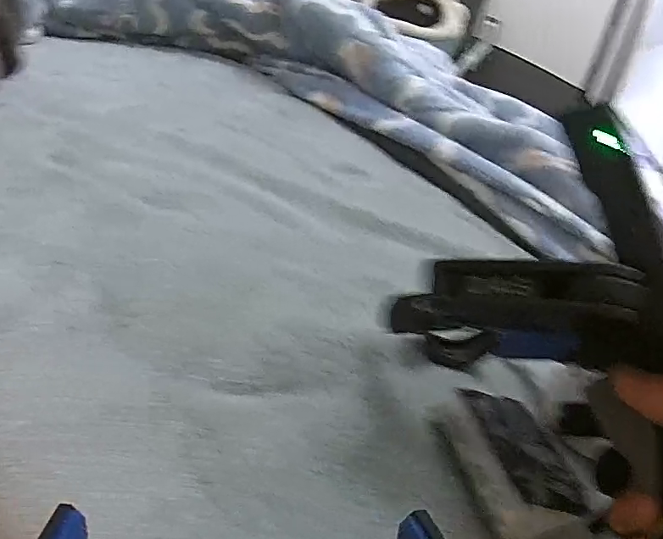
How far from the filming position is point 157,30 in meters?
0.831

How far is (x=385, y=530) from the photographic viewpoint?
173mm

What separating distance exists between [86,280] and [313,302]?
12.0 cm

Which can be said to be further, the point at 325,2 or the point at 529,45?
the point at 529,45

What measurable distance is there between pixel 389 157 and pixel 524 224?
17.9 centimetres

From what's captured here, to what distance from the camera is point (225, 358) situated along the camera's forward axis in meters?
0.225

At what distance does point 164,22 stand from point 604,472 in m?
0.911

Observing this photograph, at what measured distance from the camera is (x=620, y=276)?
0.525 ft

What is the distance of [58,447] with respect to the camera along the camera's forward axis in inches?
6.62

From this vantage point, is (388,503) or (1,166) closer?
(388,503)

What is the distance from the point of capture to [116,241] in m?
0.277

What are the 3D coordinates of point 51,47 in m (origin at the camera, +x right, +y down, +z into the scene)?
(-0.427, -0.388, 0.711)

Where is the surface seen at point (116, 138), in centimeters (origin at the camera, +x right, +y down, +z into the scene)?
(-17.5, -11.8, 40.8)

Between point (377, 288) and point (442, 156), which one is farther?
point (442, 156)

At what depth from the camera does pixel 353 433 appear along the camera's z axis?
210 millimetres

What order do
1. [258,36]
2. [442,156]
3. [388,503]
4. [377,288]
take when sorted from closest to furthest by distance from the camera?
[388,503]
[377,288]
[442,156]
[258,36]

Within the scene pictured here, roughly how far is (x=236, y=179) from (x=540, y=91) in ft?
6.483

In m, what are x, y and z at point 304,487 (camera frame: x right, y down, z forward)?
(-0.009, 0.080, 0.180)

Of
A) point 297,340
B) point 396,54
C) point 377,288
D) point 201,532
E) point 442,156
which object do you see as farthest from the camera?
point 396,54

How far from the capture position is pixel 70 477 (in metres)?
0.160

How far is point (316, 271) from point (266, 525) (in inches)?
6.84

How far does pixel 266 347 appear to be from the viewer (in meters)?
0.240

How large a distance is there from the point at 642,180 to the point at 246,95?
1.878 ft
